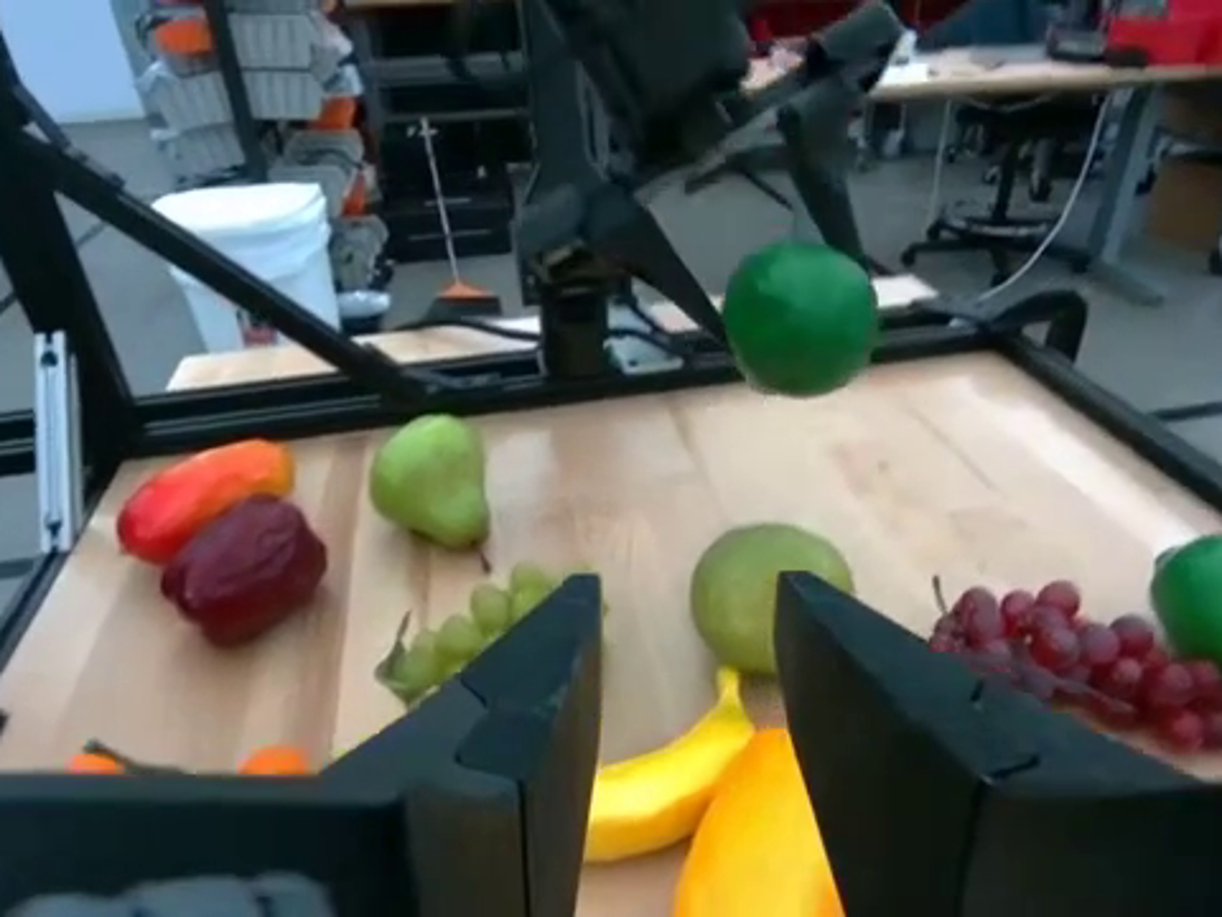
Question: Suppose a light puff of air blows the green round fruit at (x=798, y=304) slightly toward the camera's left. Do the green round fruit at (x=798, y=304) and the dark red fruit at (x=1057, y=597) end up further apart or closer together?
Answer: further apart

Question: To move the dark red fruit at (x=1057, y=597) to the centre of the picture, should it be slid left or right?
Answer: left

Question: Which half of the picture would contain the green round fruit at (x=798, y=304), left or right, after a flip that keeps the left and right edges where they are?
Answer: right

